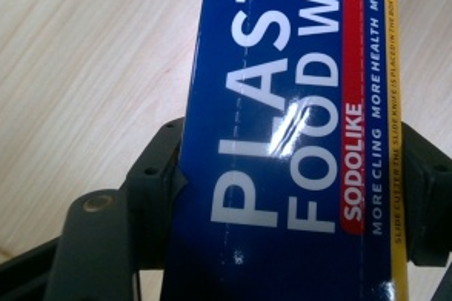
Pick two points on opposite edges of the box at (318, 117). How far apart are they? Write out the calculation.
Real size ≈ 5.3 cm
Edges: (186, 117), (398, 117)
Size in pixels = 398 - 186 = 212 px
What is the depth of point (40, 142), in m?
0.24
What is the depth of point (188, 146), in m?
0.08
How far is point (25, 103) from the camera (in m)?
0.24
